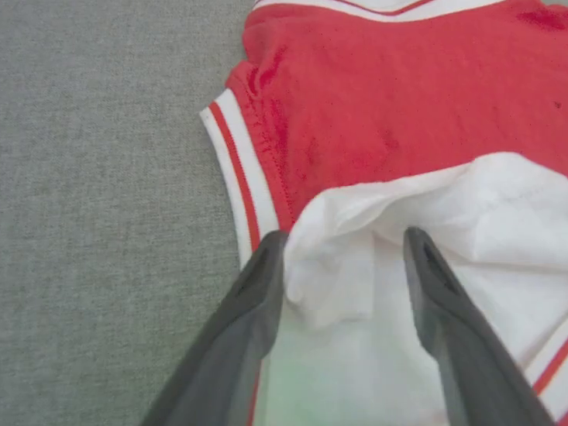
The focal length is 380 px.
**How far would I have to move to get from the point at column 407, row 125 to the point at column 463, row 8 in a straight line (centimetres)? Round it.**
about 8 centimetres

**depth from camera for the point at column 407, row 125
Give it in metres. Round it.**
about 0.15 metres

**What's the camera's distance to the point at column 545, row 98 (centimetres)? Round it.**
about 16 centimetres

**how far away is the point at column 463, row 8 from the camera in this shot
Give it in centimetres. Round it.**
about 18 centimetres

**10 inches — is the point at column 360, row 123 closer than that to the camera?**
yes

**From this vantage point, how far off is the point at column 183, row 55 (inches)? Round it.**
about 7 inches

